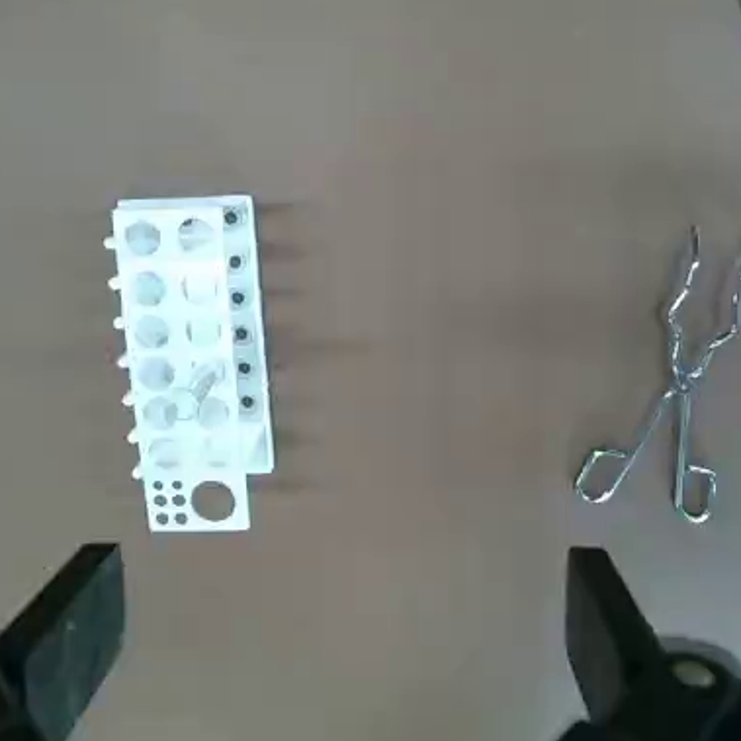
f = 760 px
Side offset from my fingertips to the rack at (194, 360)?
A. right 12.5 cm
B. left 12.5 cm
B. left 12.5 cm
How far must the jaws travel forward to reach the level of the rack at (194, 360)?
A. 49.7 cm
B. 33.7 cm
B. 33.7 cm
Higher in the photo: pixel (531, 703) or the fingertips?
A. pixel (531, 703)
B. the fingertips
B. the fingertips
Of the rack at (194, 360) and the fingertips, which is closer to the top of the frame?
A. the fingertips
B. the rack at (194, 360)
B. the rack at (194, 360)
